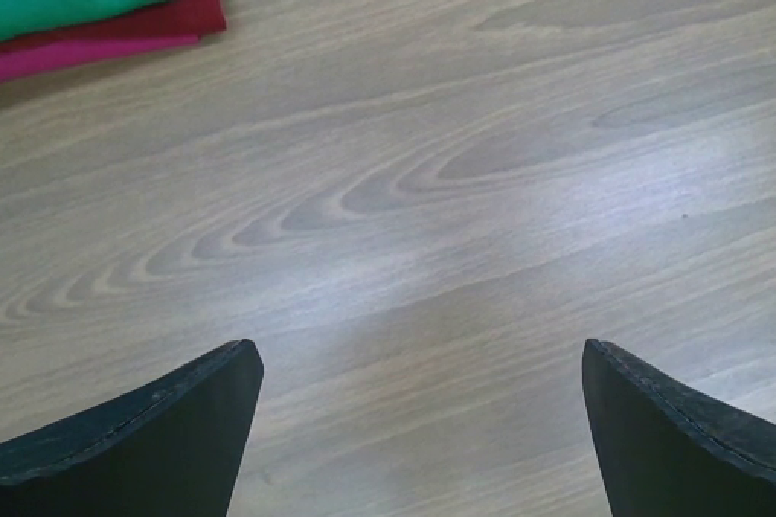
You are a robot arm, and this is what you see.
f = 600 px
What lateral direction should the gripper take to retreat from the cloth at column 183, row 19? right
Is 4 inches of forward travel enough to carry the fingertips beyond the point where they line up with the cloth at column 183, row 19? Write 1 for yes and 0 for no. 0
